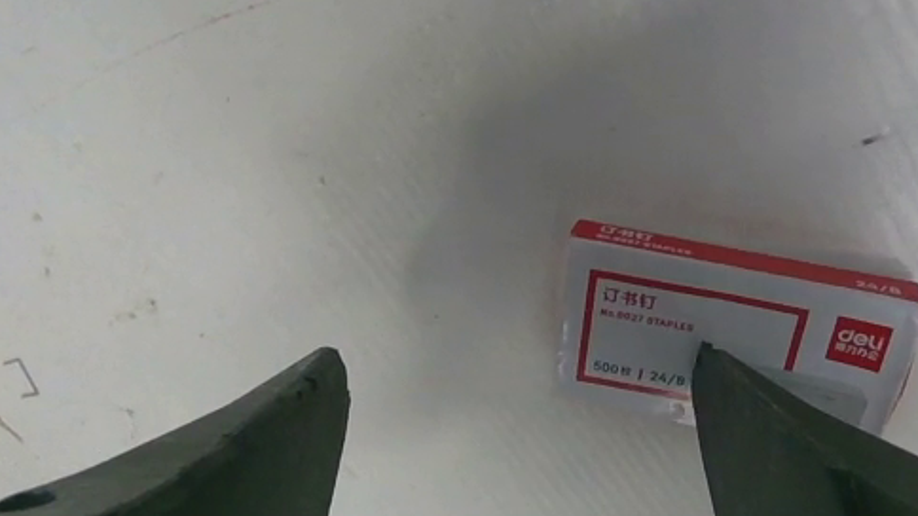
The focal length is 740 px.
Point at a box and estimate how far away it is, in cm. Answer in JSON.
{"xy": [831, 332], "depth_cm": 14.0}
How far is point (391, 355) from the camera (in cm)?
18.5
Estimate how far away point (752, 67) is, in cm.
13.6
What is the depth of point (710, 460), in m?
0.14
